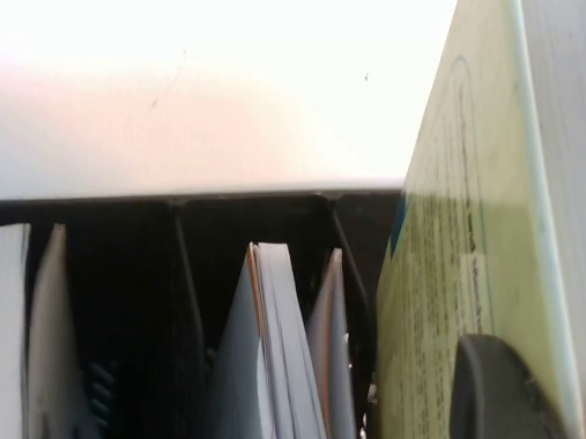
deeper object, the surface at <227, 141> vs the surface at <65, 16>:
surface at <227, 141>
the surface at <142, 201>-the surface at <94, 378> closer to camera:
surface at <142, 201>
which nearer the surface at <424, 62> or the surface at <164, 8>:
surface at <164, 8>
